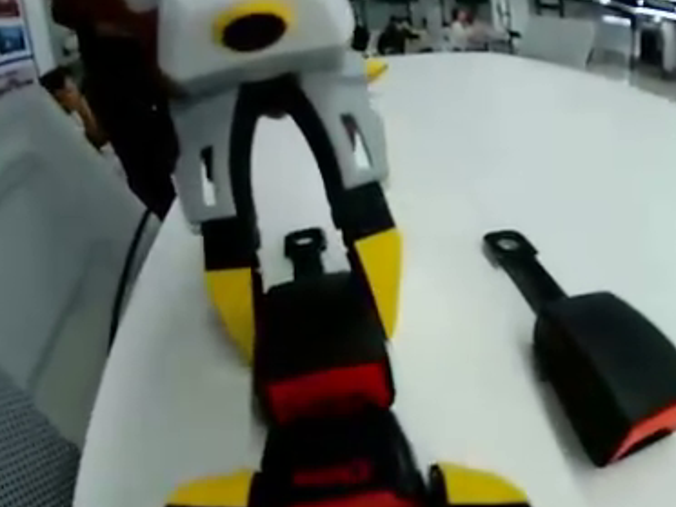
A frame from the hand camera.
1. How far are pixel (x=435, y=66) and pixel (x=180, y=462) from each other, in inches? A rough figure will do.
45
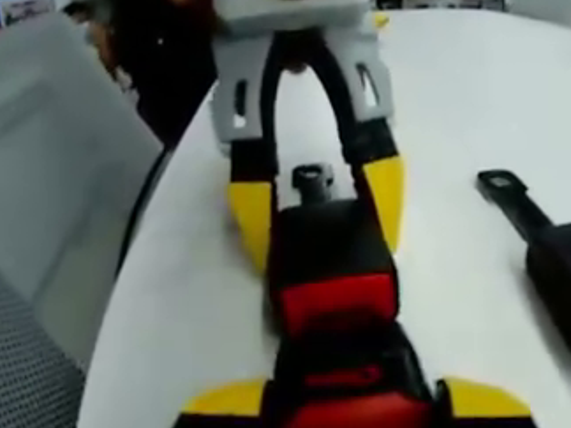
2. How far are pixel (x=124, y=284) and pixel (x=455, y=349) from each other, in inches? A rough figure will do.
7
